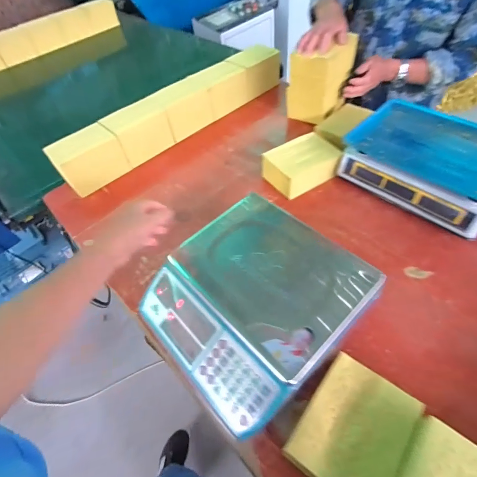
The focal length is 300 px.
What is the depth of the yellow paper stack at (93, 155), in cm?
83.0
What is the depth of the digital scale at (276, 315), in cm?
51.1
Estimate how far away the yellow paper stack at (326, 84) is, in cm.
88.5
